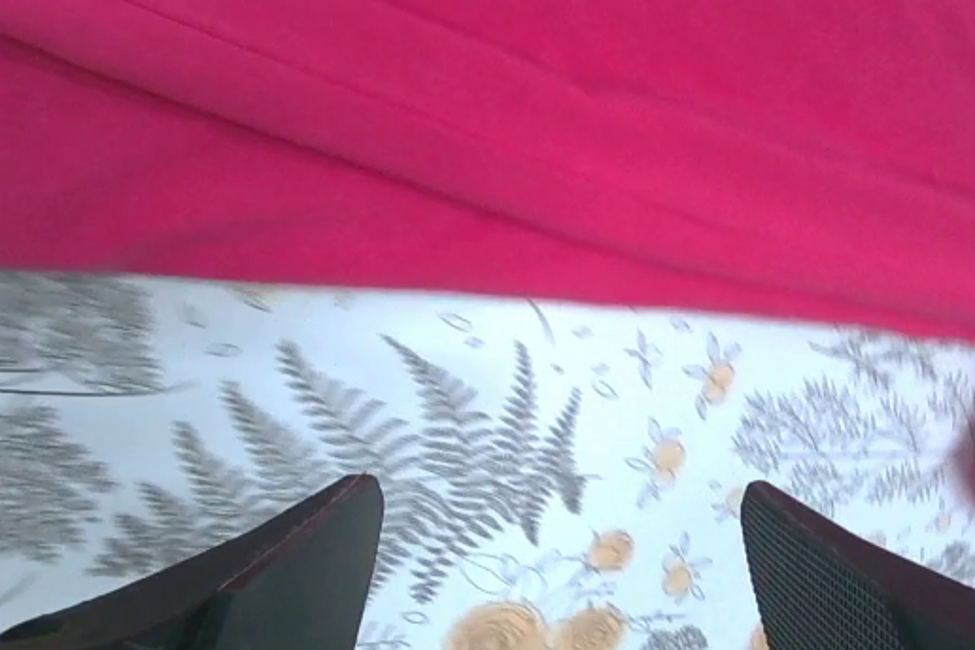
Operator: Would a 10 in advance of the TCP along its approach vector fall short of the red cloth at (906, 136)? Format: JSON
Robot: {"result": false}
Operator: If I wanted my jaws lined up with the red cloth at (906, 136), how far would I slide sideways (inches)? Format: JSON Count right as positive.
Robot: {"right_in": 5}
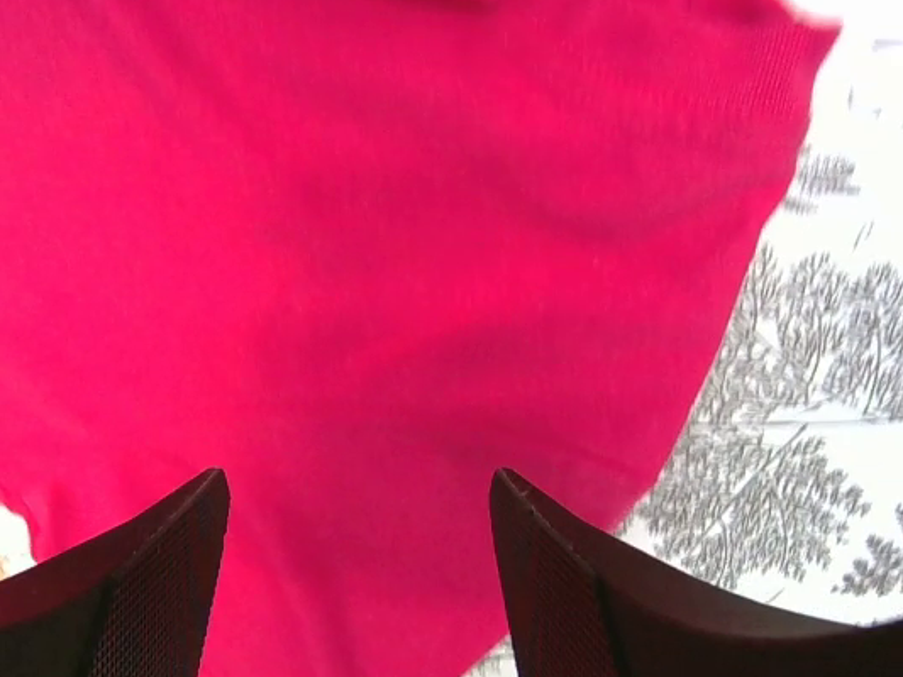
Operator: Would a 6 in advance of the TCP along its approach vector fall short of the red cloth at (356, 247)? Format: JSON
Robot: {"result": false}
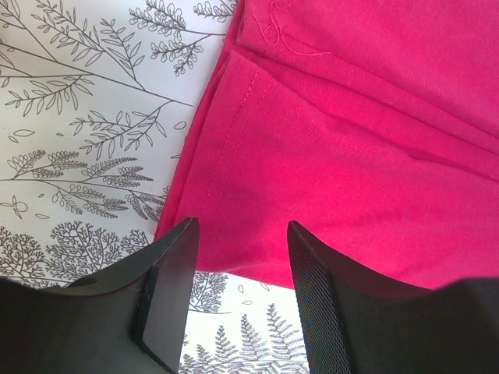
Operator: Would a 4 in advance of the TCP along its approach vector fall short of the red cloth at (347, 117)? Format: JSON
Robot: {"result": false}
